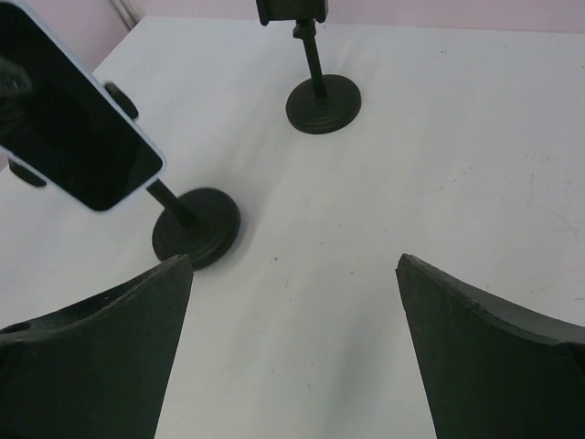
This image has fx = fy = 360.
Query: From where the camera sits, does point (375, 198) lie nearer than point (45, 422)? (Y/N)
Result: N
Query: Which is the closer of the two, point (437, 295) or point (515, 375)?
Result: Point (515, 375)
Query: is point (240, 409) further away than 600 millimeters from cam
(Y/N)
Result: N
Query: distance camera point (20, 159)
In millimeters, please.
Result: 254 millimeters
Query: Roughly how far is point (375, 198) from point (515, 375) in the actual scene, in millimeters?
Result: 375 millimeters
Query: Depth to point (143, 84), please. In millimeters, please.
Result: 679 millimeters
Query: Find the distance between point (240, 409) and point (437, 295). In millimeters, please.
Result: 309 millimeters
